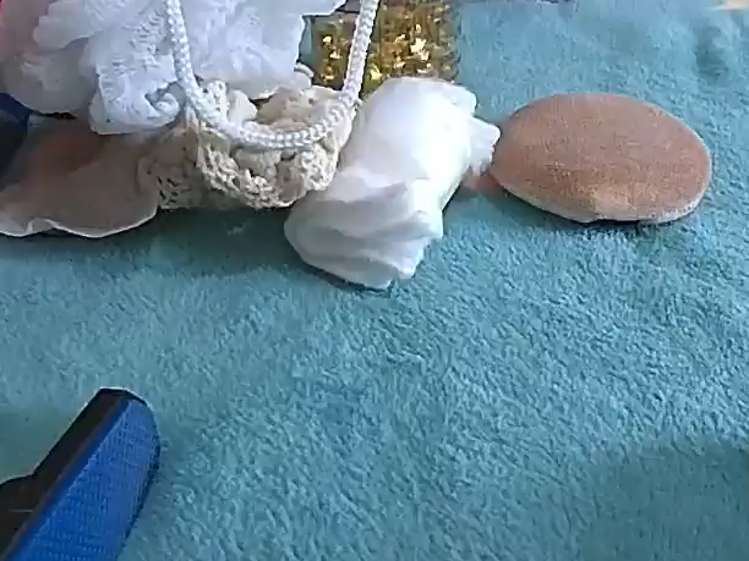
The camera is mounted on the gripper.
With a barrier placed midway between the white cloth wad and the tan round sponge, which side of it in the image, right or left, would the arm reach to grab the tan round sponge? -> right
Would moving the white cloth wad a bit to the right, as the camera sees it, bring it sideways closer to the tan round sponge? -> yes
